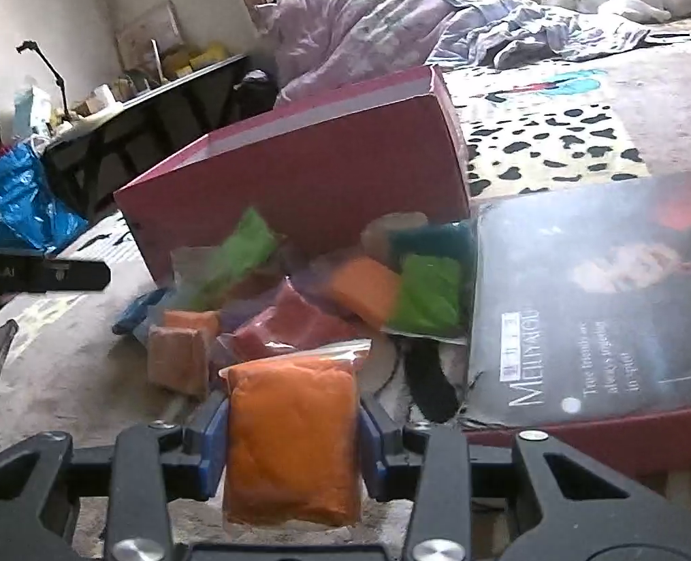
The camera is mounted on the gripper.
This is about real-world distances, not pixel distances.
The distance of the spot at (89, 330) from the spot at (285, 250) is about 9.3 inches.
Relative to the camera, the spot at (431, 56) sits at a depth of 44.6 inches.
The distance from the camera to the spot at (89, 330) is 17.2 inches.
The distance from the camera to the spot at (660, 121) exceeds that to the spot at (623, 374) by 10.7 inches.
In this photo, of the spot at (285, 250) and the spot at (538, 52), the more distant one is the spot at (538, 52).
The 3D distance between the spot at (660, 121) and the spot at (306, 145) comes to 15.2 inches.
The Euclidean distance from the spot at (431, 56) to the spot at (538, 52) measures 11.4 inches.
